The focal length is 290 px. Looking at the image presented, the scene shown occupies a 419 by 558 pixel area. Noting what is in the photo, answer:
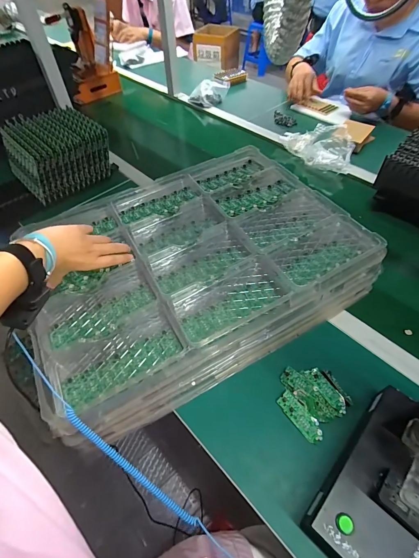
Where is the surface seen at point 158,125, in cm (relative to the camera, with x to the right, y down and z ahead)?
(-22.4, -67.1, 127.1)

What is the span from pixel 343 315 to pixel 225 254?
0.808 ft

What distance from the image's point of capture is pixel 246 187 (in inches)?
24.86

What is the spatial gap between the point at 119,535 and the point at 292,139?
1.193m

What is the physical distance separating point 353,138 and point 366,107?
0.583 feet

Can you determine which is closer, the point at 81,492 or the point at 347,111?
the point at 81,492

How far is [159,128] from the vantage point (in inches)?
50.32

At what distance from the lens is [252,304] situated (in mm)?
461

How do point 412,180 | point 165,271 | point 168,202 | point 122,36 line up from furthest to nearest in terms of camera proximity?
point 122,36 → point 412,180 → point 168,202 → point 165,271

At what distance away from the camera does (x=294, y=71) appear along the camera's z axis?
1113 millimetres

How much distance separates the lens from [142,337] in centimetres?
42.6

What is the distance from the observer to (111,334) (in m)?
0.431

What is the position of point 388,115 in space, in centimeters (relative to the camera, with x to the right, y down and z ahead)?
(62.6, -57.4, 102.3)

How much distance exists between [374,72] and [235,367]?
1.179 meters

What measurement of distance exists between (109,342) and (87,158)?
1.721 feet

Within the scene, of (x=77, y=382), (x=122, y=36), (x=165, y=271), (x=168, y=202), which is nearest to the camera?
(x=77, y=382)

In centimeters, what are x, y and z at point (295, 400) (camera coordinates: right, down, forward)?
(12.8, 18.1, 43.5)

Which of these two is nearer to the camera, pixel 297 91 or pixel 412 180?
pixel 412 180

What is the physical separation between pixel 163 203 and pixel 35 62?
0.695 m

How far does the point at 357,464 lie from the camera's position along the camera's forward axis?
0.350m

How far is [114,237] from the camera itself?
0.551 m

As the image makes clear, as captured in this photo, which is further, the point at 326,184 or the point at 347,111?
the point at 347,111

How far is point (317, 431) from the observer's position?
0.411 metres
